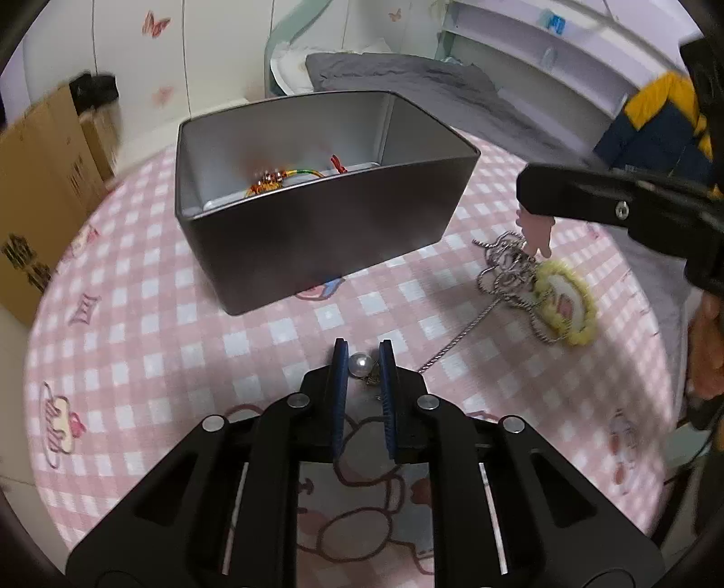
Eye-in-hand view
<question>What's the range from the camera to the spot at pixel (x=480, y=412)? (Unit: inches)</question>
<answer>4.6 inches</answer>
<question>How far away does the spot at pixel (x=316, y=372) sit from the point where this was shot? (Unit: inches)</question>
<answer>3.8 inches</answer>
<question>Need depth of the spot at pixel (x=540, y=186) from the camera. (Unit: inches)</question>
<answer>3.1 inches</answer>
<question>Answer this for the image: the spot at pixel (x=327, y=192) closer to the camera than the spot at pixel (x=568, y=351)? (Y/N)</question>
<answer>Y</answer>
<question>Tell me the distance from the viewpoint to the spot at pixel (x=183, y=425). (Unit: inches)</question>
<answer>3.7 inches</answer>
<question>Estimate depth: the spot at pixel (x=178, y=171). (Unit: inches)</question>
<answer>3.5 inches</answer>
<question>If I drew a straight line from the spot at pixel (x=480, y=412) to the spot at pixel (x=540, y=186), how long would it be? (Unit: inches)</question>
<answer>4.1 inches</answer>
